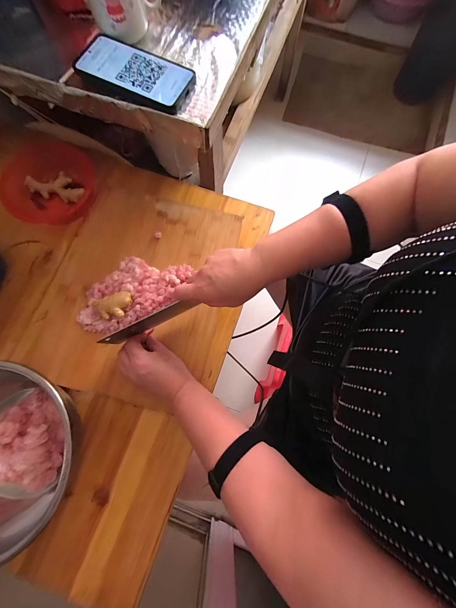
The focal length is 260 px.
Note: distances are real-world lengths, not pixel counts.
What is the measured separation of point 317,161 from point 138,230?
1.17m

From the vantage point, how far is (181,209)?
526 millimetres

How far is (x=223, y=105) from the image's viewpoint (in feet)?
1.28

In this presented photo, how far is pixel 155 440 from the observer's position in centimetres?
44.7

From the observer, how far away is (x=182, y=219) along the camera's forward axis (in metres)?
0.52

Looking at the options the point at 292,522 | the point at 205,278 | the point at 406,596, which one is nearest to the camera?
the point at 406,596

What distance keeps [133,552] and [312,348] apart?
1.418ft

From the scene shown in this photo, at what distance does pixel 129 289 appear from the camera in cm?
45.6

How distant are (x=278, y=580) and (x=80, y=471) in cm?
36.2

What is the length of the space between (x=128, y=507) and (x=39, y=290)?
1.405 ft

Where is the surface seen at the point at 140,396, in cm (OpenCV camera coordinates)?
(-15.2, 16.0, 45.3)

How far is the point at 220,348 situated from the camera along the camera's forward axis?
482 millimetres

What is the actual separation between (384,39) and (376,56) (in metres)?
0.09

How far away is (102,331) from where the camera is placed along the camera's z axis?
1.501 ft

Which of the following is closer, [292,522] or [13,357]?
[292,522]

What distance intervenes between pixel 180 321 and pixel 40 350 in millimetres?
256

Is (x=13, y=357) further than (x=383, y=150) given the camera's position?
No

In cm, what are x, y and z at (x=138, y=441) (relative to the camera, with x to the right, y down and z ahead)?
(-15.5, 23.8, 45.0)

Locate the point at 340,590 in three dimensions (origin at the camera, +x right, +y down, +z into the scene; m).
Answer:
(0.075, 0.191, 0.173)

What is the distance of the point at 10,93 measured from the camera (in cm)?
44.9

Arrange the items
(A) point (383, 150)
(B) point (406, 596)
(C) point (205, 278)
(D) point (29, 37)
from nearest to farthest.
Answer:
(B) point (406, 596), (C) point (205, 278), (D) point (29, 37), (A) point (383, 150)

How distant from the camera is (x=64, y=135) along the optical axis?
575mm

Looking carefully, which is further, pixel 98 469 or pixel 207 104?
pixel 98 469
